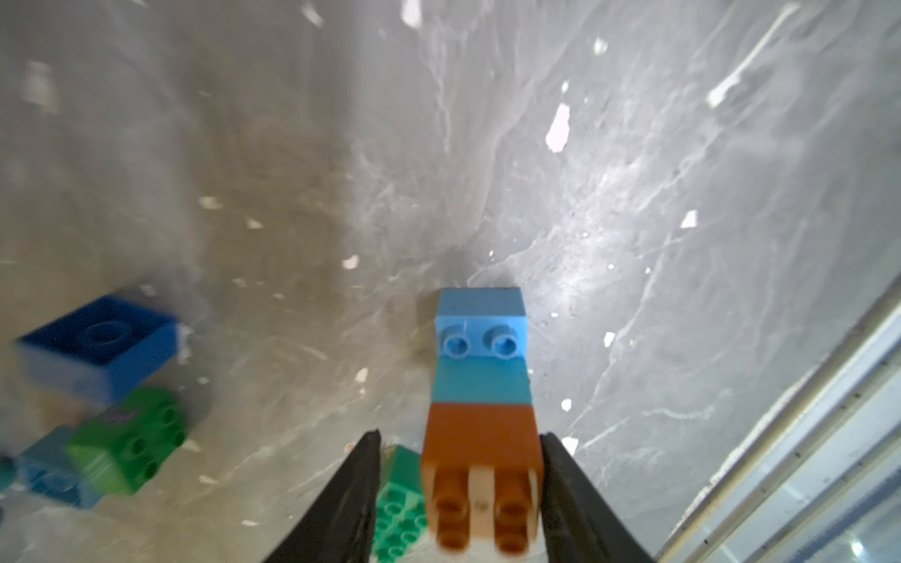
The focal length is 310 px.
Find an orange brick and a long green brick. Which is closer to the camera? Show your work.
Orange brick: pixel (483, 464), depth ≈ 8.0 cm
Long green brick: pixel (120, 446), depth ≈ 14.1 cm
Depths: 8.0 < 14.1
Closer: orange brick
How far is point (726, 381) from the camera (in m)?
0.133
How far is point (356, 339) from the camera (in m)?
0.139
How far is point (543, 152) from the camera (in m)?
0.101
